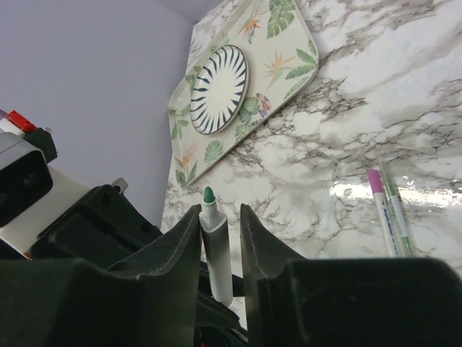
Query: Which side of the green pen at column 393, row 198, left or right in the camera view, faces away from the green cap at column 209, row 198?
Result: right
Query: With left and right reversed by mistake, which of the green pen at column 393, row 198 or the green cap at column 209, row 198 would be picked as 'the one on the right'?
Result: the green cap
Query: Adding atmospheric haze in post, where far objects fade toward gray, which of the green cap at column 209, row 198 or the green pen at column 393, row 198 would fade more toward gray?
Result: the green pen
